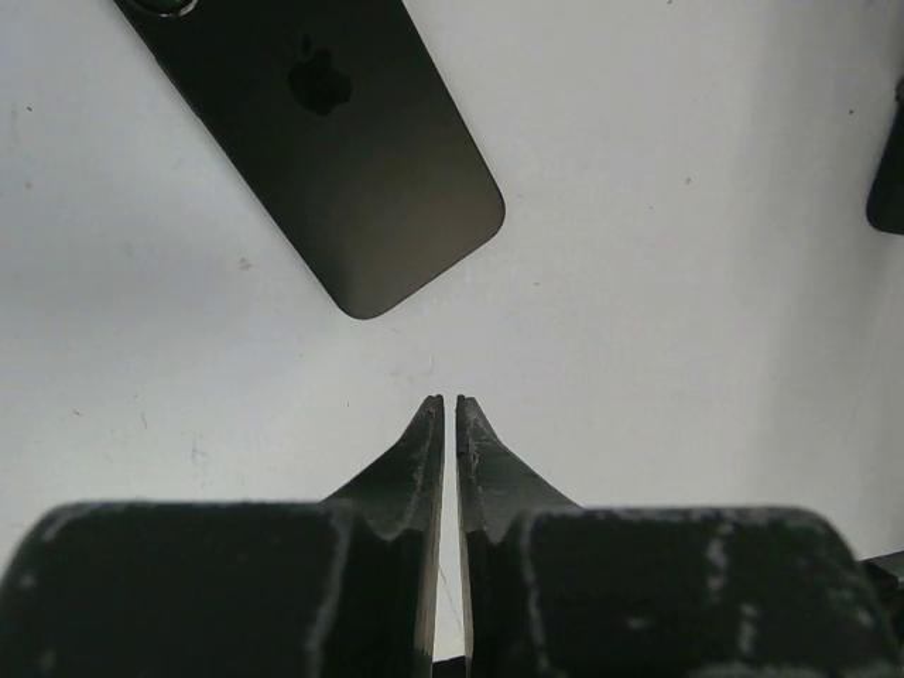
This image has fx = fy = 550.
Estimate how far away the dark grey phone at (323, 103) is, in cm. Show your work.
Real span ≈ 7.1 cm
Opposite edges: (237, 167), (418, 35)
Apparent span = √((418 - 237)² + (167 - 35)²) = 224 px
Distance from the camera = focal length × real span / apparent span = 550 × 7.1 / 224 = 17.4 cm
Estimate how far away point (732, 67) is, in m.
0.222
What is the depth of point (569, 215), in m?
0.218
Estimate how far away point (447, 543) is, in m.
0.243
